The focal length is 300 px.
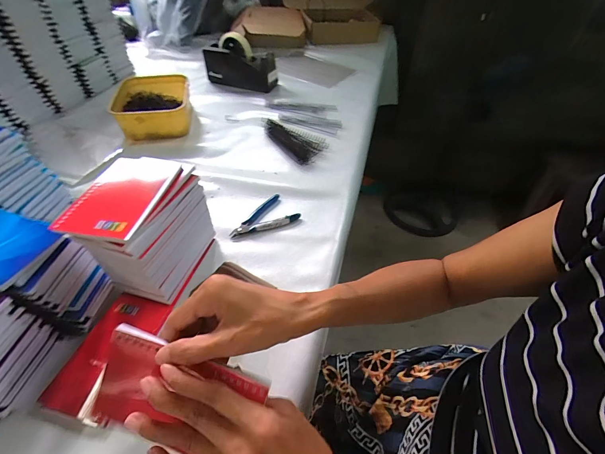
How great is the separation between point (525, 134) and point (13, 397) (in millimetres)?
1897

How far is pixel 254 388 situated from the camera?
8.79 inches

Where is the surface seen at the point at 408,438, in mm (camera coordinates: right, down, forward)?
(124, 248, 349)

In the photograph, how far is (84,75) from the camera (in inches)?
31.39

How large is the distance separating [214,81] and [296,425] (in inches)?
36.61

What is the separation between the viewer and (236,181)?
582mm

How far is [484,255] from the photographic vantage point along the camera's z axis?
0.987 feet

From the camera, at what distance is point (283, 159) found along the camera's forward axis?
0.626 meters

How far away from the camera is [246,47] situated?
2.712 ft

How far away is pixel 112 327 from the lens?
1.215ft

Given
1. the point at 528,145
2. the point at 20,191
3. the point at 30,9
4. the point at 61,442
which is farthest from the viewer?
the point at 528,145

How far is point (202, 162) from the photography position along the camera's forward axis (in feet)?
2.004

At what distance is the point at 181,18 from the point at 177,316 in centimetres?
118.5

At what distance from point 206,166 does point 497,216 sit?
1.718 metres

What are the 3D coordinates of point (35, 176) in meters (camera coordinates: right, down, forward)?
(-0.391, -0.074, 0.434)

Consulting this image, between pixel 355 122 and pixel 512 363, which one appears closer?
pixel 512 363

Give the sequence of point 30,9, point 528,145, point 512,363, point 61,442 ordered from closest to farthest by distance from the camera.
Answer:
point 512,363 → point 61,442 → point 30,9 → point 528,145

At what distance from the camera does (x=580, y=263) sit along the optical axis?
20.2 cm

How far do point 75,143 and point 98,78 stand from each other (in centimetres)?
22.7

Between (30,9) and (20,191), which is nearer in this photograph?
(20,191)

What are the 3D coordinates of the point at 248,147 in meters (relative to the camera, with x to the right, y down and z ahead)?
(-0.117, -0.172, 0.642)

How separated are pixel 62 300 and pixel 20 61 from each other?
2.121 feet

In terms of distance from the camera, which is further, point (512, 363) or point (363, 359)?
point (363, 359)
